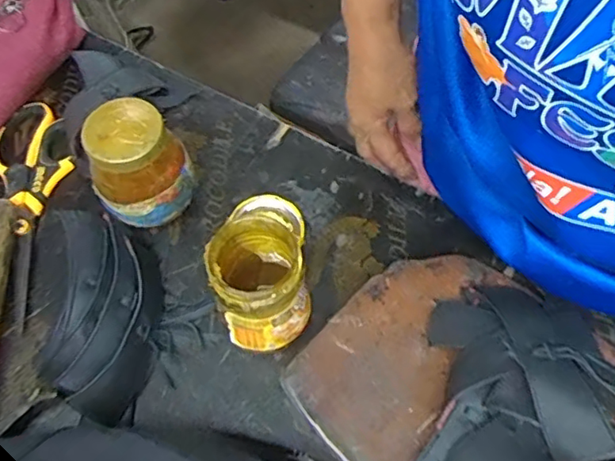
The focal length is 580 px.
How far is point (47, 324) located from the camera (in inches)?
16.62

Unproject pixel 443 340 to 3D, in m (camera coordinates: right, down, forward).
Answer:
(0.089, 0.072, 0.375)

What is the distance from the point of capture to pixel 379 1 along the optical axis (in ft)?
1.407

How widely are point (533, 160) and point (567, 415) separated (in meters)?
0.158

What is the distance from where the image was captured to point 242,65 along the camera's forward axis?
5.088 feet

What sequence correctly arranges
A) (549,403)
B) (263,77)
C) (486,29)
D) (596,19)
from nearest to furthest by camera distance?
1. (596,19)
2. (486,29)
3. (549,403)
4. (263,77)

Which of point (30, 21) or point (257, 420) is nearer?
point (257, 420)

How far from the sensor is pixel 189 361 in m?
0.406

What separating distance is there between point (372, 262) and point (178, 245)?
152 millimetres

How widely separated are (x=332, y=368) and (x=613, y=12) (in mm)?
281

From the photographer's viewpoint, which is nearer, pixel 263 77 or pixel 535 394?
pixel 535 394

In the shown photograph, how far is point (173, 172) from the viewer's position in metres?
0.412

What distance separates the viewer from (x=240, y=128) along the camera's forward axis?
499mm

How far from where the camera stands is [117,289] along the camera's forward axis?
0.391 m

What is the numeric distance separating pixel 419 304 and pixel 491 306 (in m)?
0.048

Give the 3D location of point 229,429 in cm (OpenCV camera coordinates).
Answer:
(-5.2, 13.4, 38.5)

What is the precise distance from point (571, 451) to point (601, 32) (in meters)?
0.227

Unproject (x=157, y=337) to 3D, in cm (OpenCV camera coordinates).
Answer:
(-10.7, 7.6, 40.9)

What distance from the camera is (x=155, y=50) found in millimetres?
1542

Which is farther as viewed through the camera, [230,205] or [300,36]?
[300,36]

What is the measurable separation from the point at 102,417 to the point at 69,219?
0.502 feet

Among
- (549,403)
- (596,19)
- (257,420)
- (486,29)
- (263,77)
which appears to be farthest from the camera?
(263,77)

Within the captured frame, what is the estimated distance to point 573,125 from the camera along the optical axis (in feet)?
0.656
